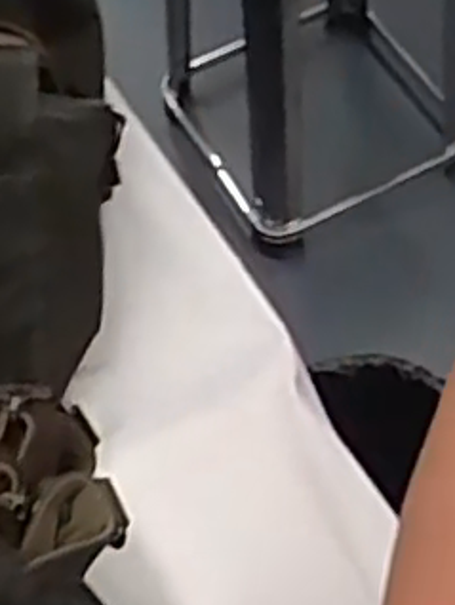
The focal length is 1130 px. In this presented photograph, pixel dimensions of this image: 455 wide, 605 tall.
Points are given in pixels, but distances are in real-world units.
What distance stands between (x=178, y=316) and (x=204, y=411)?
64 millimetres

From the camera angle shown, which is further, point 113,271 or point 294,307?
point 294,307

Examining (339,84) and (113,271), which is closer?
(113,271)

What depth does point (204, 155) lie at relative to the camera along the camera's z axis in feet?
5.432

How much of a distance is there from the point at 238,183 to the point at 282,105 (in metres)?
0.167

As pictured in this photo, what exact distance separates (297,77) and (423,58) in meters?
0.203

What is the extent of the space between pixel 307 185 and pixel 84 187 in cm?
105.8

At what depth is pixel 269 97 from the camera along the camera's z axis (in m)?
1.505

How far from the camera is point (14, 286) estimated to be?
1.917ft

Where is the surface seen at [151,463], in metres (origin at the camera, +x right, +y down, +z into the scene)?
(-0.039, 0.083, 0.587)

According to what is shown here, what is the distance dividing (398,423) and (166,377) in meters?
0.526

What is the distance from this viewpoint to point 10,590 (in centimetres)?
38.5

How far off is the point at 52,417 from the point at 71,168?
0.158m

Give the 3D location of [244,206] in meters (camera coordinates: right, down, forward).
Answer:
(0.025, -0.138, 1.626)

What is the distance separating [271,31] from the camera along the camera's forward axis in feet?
4.686

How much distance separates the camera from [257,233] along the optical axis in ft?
5.156

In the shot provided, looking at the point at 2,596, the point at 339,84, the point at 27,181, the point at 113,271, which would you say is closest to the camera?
the point at 2,596

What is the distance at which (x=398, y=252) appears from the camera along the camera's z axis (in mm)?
1634

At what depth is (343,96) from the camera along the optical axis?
155.9 cm

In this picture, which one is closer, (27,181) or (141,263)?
(27,181)

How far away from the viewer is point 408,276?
1.644 m

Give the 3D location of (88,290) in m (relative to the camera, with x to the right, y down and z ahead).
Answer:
(-0.073, -0.007, 0.598)

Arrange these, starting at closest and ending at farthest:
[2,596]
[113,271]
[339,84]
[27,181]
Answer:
[2,596]
[27,181]
[113,271]
[339,84]
